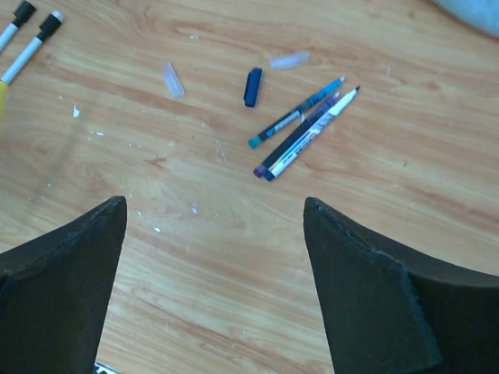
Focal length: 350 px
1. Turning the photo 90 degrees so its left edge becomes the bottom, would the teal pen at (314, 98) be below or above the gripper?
above
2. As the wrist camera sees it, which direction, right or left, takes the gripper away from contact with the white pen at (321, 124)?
left
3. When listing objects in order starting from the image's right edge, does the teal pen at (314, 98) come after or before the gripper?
before
